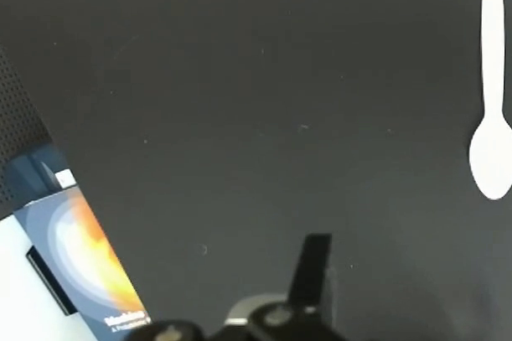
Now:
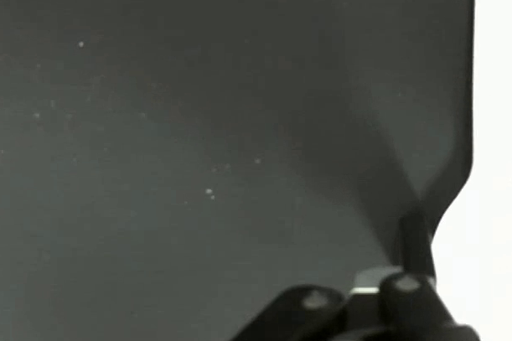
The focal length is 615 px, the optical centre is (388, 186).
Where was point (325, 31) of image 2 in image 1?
[431, 64]
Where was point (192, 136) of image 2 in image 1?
[382, 108]
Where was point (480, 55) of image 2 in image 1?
[490, 68]
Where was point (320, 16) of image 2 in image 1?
[428, 58]
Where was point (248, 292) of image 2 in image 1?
[406, 172]
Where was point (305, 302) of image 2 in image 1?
on the gripper
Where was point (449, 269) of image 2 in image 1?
[488, 156]
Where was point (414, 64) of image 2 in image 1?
[466, 73]
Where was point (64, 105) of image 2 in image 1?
[335, 100]
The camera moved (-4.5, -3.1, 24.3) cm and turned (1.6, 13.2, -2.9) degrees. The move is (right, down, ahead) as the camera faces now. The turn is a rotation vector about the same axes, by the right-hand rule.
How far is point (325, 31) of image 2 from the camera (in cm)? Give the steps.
Same point in image 1: (431, 64)
Lens distortion: small
Corrected for the turn = (431, 64) rotated by (-1.6, -13.2, 2.9) degrees = (294, 79)
Shift in y = 79 - 31 = 48 px
Pixels from centre = 79 - 186 = -107 px
Depth = (focal length × move down - pixels from centre × move ahead) / shift = (615 × (-3.1) - (-107) × 24.3) / 48 = (-1906.5 - (-2600.1)) / 48 = 693.6 / 48 = 14.5 cm
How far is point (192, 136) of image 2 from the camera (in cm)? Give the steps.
Same point in image 1: (382, 108)
Lens distortion: small
Corrected for the turn = (382, 108) rotated by (-1.6, -13.2, 2.9) degrees = (241, 120)
Shift in x = 241 - 192 = 49 px
Pixels from centre = 241 - 388 = -147 px
Depth = (focal length × move right - pixels from centre × move ahead) / shift = (615 × (-4.5) - (-147) × 24.3) / 49 = (-2767.5 - (-3572.1)) / 49 = 804.6 / 49 = 16.4 cm
